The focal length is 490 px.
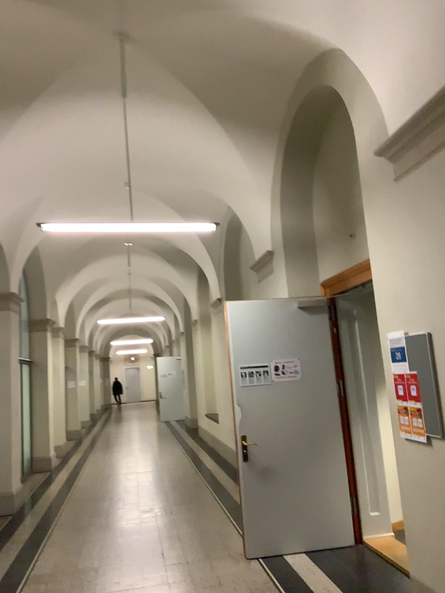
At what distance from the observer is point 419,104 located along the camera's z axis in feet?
9.04

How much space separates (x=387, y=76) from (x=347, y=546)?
3847 millimetres

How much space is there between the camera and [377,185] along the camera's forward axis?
3291 mm

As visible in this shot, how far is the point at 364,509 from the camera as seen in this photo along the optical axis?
468cm

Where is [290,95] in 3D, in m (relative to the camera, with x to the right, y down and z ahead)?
(0.67, -1.93, 4.87)

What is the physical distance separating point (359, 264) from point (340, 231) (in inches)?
23.8

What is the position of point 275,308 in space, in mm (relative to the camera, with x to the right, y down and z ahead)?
(537, 178, 4871)

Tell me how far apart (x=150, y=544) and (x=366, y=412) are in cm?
242

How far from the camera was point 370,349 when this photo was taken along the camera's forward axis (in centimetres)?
498

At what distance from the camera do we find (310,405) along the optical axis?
15.5 ft

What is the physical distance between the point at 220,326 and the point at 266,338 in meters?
0.47

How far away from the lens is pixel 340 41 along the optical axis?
345 cm

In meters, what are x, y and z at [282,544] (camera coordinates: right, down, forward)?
(0.55, 2.30, 4.46)

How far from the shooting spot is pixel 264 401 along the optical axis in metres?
4.68

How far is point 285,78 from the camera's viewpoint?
469 cm

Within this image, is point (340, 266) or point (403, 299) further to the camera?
point (340, 266)

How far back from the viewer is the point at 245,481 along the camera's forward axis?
4.51 m

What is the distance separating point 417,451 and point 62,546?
3511 millimetres

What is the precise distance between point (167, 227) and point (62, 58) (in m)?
1.94

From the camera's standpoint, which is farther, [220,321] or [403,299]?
[220,321]
